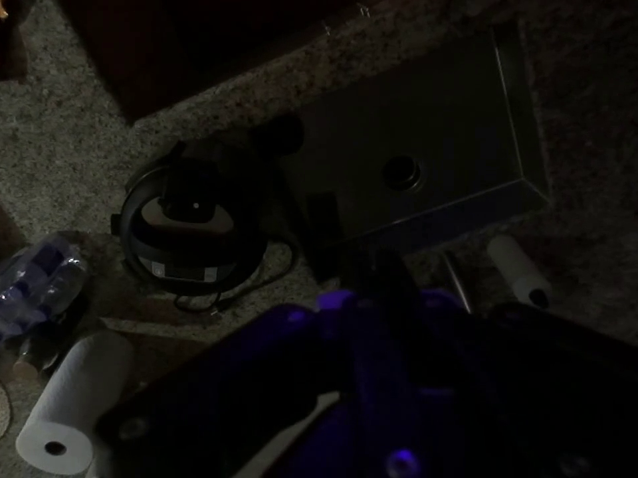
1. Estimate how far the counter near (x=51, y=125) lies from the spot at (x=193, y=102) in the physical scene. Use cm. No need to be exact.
28 cm
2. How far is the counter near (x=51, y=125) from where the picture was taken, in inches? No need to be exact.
35 in
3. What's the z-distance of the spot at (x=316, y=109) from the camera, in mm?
1081 mm
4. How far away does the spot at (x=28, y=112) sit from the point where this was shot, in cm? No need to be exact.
89 cm
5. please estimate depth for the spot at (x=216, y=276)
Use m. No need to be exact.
0.79 m
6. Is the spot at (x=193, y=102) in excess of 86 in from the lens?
No
